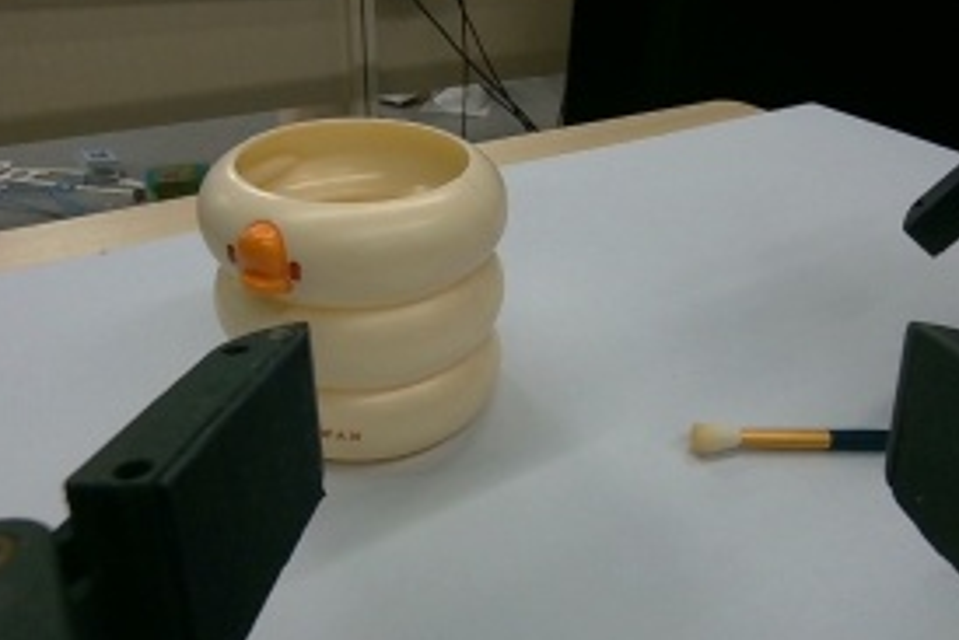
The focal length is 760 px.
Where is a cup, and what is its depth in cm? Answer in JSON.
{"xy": [351, 302], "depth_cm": 22.7}
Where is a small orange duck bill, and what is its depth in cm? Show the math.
Location: (264, 257)
Opposite edges: (245, 226), (284, 296)
Apparent size = sqrt((284 - 245)^2 + (296 - 226)^2) = 80 px
Real size: about 2.3 cm
Distance = focal length * real size / apparent size = 760 * 2.3 / 80 = 21.8 cm
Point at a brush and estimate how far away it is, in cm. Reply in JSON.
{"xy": [782, 438], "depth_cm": 28.6}
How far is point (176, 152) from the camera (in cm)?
212.0
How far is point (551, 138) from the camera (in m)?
0.636
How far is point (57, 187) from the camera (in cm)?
196.5
